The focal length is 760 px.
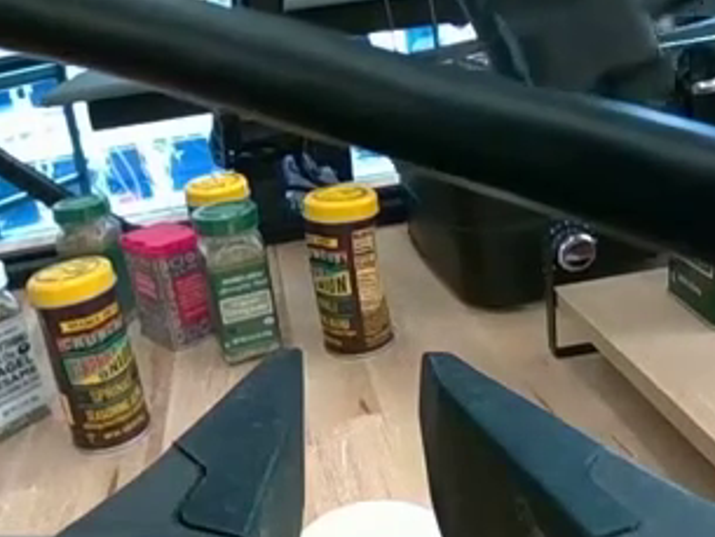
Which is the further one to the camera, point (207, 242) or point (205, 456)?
point (207, 242)

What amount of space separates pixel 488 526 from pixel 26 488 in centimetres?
40.3

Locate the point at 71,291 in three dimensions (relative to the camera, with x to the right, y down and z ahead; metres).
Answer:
(-0.158, 0.013, 0.407)

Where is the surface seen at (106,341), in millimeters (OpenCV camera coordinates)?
(-144, 42, 424)

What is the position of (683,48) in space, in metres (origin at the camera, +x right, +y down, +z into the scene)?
(0.211, -0.144, 0.508)

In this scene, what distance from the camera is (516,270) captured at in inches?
21.39

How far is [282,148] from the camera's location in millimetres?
733

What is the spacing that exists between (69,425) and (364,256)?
8.60 inches

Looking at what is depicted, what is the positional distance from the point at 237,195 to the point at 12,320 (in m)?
0.17

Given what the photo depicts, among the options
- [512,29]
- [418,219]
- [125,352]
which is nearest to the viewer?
[512,29]

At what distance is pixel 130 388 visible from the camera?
0.44 m

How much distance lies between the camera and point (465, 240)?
55.2 cm

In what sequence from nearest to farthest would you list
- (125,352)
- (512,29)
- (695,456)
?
(512,29)
(695,456)
(125,352)

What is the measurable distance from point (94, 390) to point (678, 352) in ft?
1.02

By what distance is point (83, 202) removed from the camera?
586mm

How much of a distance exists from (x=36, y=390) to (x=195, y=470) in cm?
45.6

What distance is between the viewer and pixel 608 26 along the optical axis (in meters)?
0.32

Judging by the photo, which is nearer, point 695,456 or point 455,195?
point 695,456

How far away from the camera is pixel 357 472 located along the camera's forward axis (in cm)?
39.8

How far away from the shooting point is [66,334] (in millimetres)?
412

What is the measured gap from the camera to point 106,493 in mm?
403

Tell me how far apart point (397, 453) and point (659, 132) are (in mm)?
377

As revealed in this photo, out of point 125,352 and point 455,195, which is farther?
point 455,195
